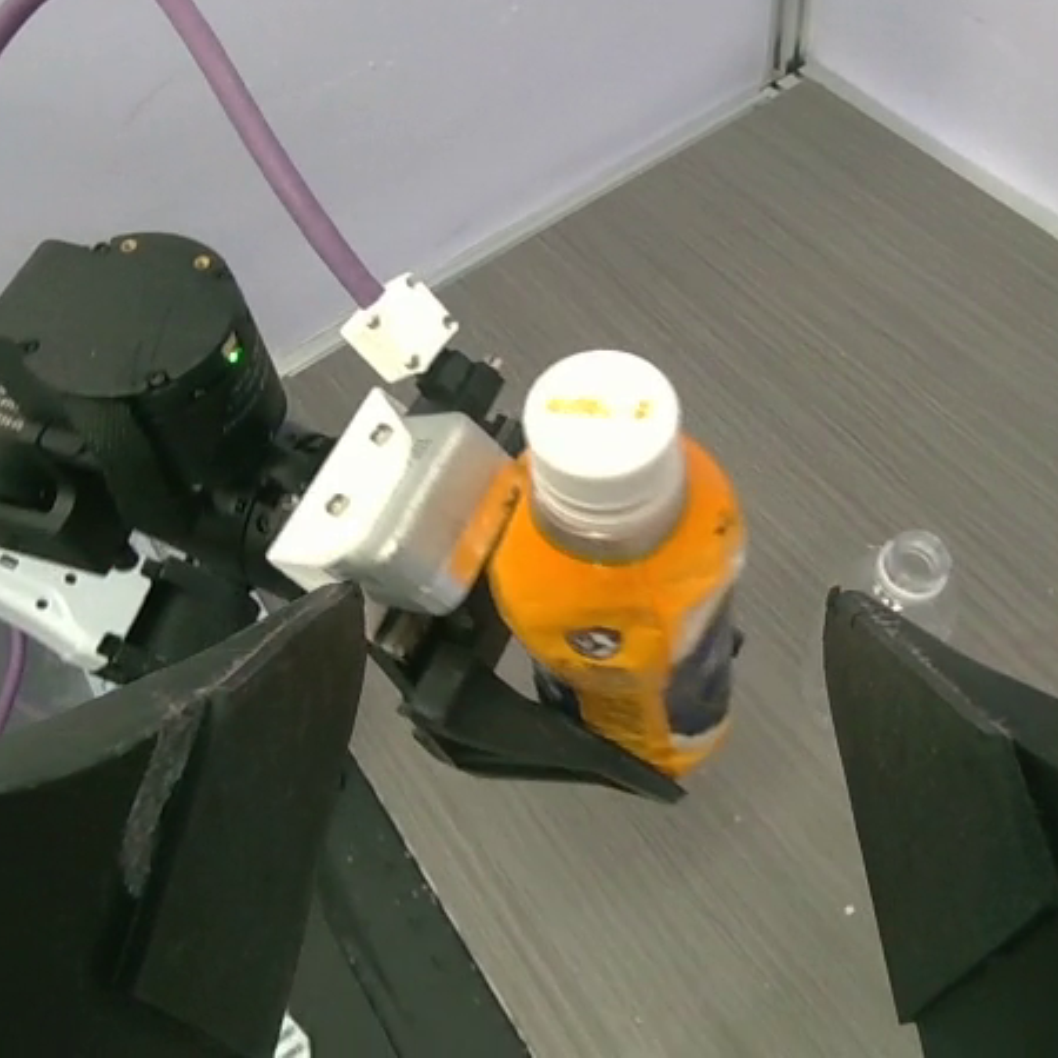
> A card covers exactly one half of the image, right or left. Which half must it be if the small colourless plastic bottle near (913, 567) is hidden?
right
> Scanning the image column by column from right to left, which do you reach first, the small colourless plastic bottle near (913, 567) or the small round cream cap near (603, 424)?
the small colourless plastic bottle
